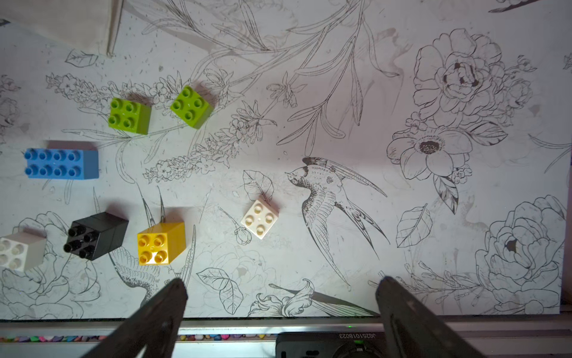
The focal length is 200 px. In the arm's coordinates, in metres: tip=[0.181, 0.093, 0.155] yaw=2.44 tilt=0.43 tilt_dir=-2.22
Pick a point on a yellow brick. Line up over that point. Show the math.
Yellow brick: at (161, 244)
Spot straight below the gripper: (285, 216)
Error right in the image ≈ -0.127 m
Error up in the image ≈ -0.019 m
Image right, in the arm's axes = (cos(yaw), sin(yaw)) = (cos(2.44), sin(2.44)) = (-0.764, 0.645)
Image up, in the arm's axes = (-sin(yaw), cos(yaw)) = (-0.645, -0.764)
Move = error right × image right + error up × image up = -0.127 × (-0.764, 0.645) + (-0.019) × (-0.645, -0.764) = (0.109, -0.067) m
Goal = tip + move = (0.181, 0.093) + (0.109, -0.067) = (0.290, 0.026) m
Length of the move = √(0.109² + (-0.067)²) = 0.128 m
Lined up to begin with (within 0.02 m)? 0.128 ≥ 0.02, so no
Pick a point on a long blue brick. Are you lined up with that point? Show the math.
Long blue brick: at (50, 163)
Spot straight below the gripper: (285, 216)
Error right in the image ≈ -0.263 m
Error up in the image ≈ 0.057 m
Image right, in the arm's axes = (cos(yaw), sin(yaw)) = (cos(2.44), sin(2.44)) = (-0.764, 0.645)
Image up, in the arm's axes = (-sin(yaw), cos(yaw)) = (-0.645, -0.764)
Move = error right × image right + error up × image up = -0.263 × (-0.764, 0.645) + 0.057 × (-0.645, -0.764) = (0.164, -0.213) m
Goal = tip + move = (0.181, 0.093) + (0.164, -0.213) = (0.345, -0.120) m
Length of the move = √(0.164² + (-0.213)²) = 0.269 m
Lined up (within 0.02 m)? 0.269 ≥ 0.02, so no
